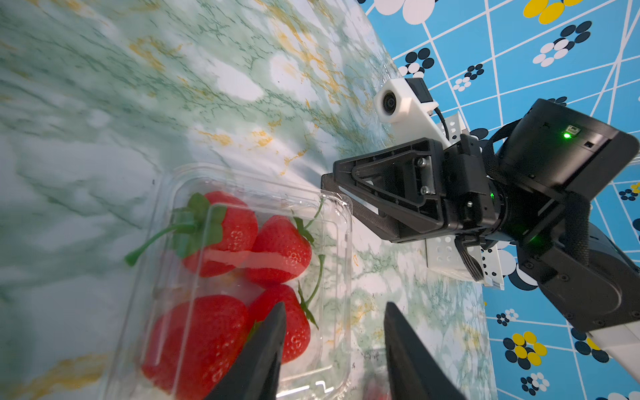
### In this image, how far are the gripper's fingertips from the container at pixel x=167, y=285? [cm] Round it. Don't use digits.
Nine centimetres.

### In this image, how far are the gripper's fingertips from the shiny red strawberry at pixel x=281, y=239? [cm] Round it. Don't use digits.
Six centimetres.

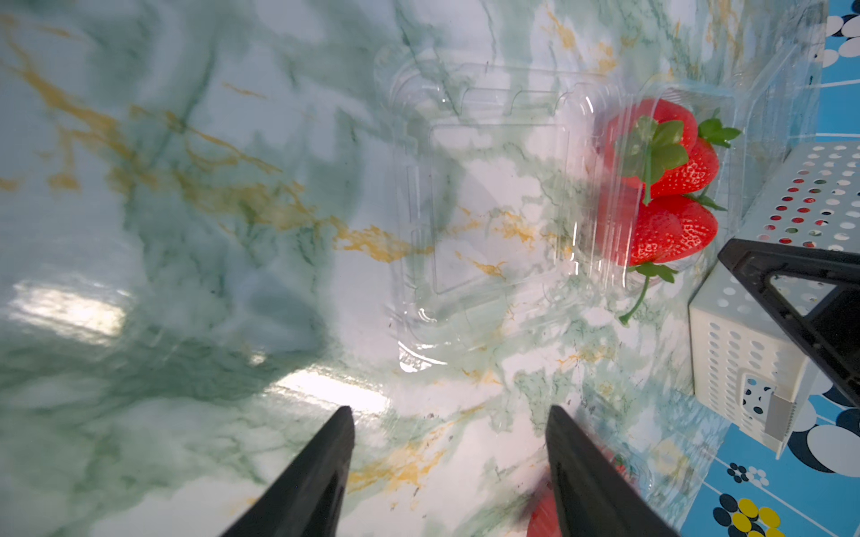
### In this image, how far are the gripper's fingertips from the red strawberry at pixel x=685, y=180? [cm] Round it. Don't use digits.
Sixteen centimetres.

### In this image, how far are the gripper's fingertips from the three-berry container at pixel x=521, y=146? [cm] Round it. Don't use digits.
Eleven centimetres.

